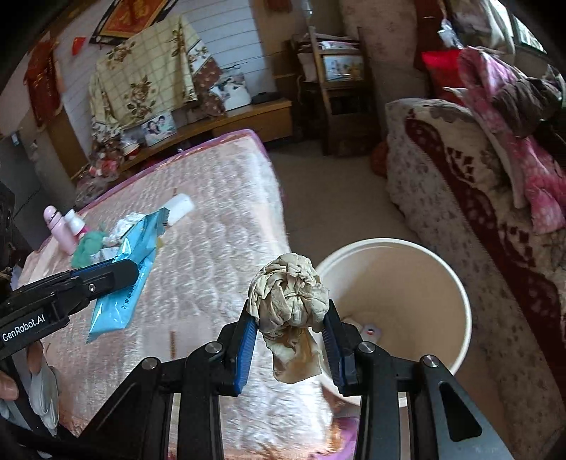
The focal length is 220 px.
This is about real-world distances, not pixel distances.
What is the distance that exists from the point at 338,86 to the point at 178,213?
4.140 feet

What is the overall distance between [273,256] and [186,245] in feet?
0.466

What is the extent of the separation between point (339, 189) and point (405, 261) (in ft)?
2.702

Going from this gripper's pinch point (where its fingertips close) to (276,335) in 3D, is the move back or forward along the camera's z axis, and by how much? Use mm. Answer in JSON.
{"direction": "back", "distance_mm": 24}

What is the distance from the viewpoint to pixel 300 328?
0.105 m

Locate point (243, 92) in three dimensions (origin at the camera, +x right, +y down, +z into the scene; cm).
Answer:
(-30.7, -118.2, 128.7)

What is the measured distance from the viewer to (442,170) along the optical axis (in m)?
0.450

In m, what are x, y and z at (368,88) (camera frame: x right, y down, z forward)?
(0.535, -1.043, 1.041)

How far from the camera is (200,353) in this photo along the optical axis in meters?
0.071

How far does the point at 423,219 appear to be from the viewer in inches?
26.08

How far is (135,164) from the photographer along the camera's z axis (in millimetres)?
1206

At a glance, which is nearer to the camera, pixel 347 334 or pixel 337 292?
pixel 347 334

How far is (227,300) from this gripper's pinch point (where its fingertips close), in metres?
0.118

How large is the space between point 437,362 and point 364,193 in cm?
106.8

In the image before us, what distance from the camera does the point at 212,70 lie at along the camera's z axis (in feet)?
3.356

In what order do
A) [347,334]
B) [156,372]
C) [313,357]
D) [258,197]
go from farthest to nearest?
[258,197]
[313,357]
[347,334]
[156,372]

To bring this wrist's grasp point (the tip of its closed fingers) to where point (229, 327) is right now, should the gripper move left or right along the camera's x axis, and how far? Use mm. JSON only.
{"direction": "left", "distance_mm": 26}

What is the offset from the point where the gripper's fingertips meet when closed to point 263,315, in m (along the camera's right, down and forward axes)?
(-0.011, -0.007, -0.031)

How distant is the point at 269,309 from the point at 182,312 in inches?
6.98

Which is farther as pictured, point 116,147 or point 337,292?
point 116,147

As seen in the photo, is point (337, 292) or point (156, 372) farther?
point (337, 292)

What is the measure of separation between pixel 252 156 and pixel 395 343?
1.818 ft

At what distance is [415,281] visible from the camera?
343mm

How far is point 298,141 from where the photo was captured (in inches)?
62.24

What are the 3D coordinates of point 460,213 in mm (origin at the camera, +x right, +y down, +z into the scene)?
(458, -98, 427)

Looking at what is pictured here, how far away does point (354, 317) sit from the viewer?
19.33 inches

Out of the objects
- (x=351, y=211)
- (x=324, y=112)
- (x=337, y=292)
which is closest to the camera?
(x=337, y=292)
